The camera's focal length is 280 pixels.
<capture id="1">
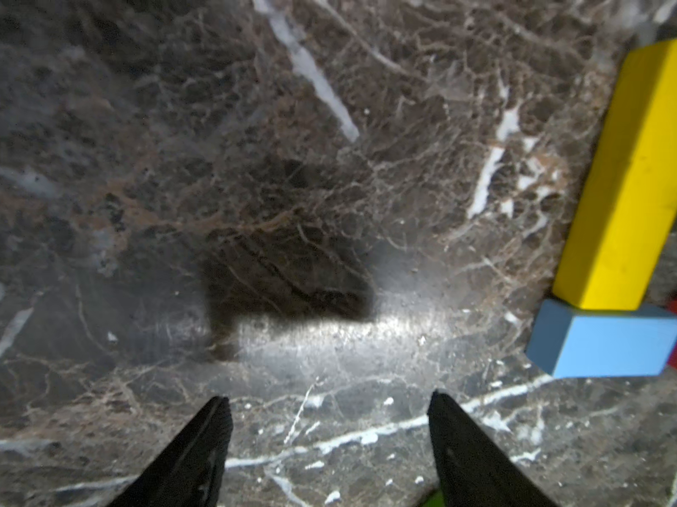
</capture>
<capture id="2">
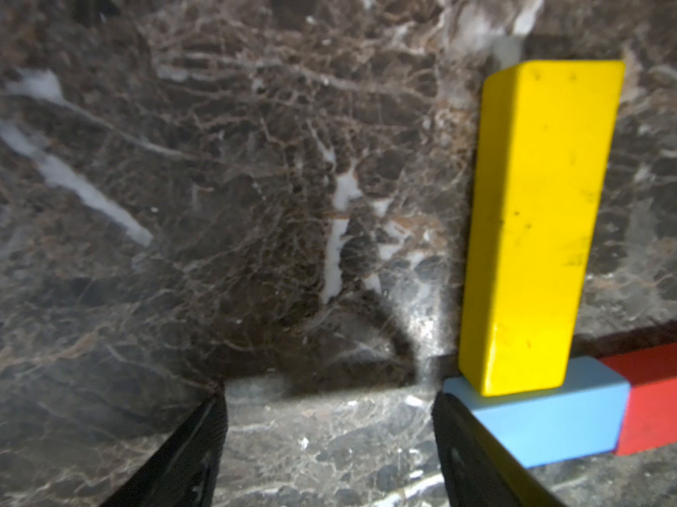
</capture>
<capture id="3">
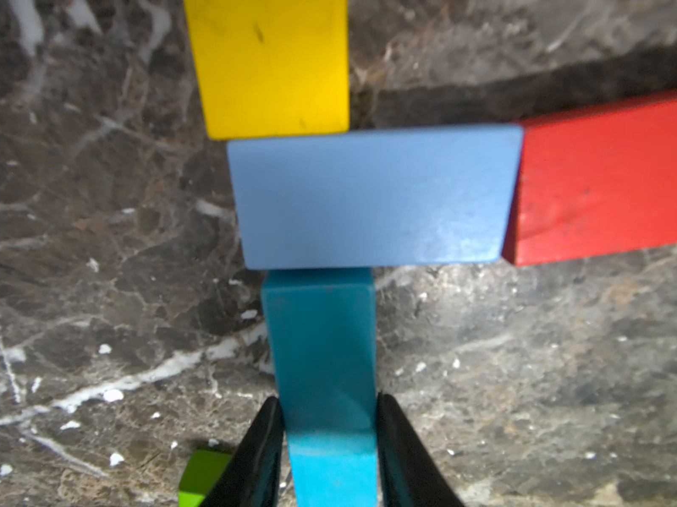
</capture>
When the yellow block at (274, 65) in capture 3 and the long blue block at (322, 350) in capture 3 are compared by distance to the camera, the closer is the yellow block.
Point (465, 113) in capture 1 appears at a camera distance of 9.9 cm.
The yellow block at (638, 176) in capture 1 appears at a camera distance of 10.4 cm.
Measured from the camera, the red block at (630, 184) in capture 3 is 6.0 cm away.
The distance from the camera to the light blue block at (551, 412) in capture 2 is 9.8 cm.
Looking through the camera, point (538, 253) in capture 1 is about 12.3 cm away.
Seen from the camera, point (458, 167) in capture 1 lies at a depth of 10.5 cm.
